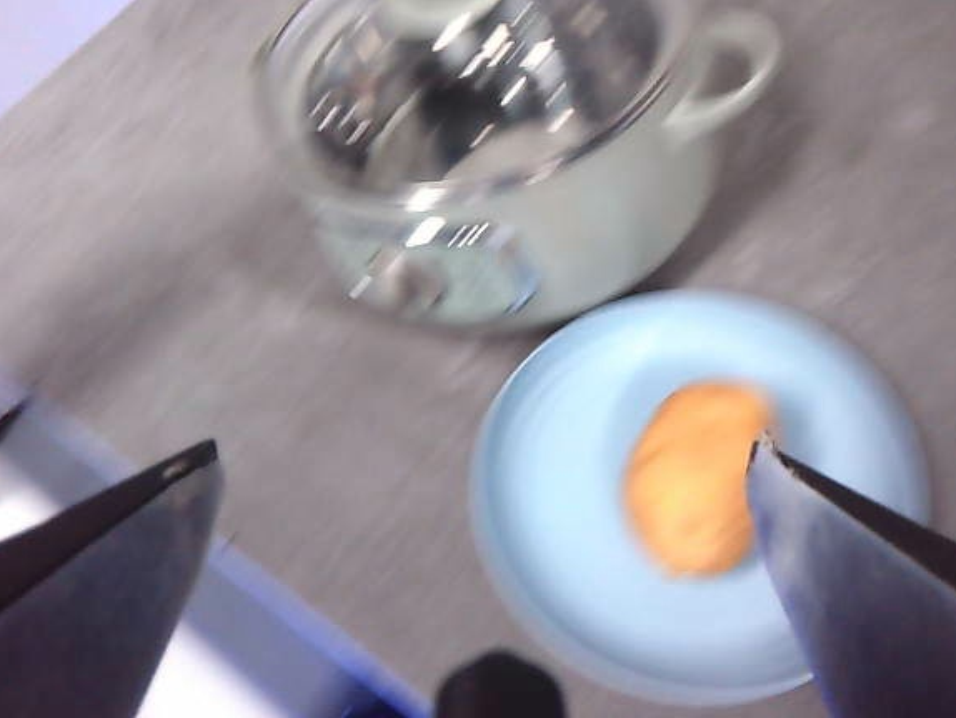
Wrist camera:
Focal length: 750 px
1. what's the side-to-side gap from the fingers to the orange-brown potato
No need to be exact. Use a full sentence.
Compared with the fingertips, the orange-brown potato sits off to the side by 8 cm to the right.
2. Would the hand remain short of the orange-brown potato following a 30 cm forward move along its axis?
No.
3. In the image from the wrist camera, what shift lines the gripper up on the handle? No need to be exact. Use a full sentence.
Centering the claw on the handle means moving it 9 cm to the right and 3 cm up.
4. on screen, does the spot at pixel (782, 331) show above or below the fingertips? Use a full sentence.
The spot at pixel (782, 331) appears above the fingertips in the photo.
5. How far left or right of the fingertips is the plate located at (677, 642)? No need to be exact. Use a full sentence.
Measured sideways from the fingers, the position of the plate is 8 cm to the right.
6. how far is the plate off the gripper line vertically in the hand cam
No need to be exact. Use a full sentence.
In the eye-in-hand camera, the up/down gap between the gripper's aim and the plate is 18 cm down.
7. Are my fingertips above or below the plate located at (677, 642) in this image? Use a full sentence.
The fingertips appear above the plate located at (677, 642) in the image.
